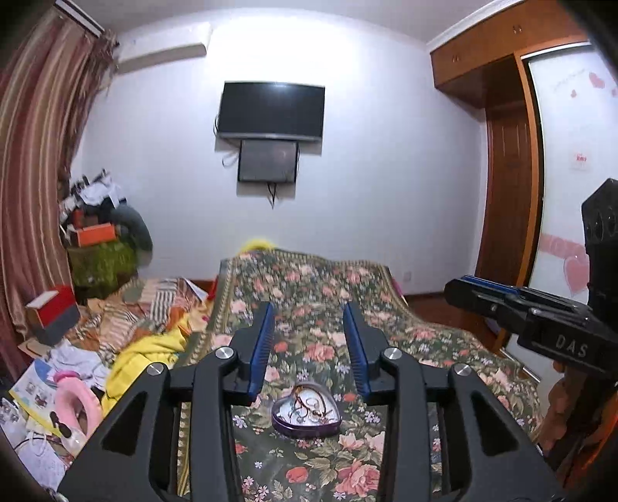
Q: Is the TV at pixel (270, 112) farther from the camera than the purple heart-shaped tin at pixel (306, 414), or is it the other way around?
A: the TV
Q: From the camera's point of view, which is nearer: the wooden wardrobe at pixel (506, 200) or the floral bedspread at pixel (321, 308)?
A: the floral bedspread
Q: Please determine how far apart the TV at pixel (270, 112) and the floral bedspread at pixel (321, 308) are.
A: 4.4 feet
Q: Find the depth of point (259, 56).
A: 4.4 feet
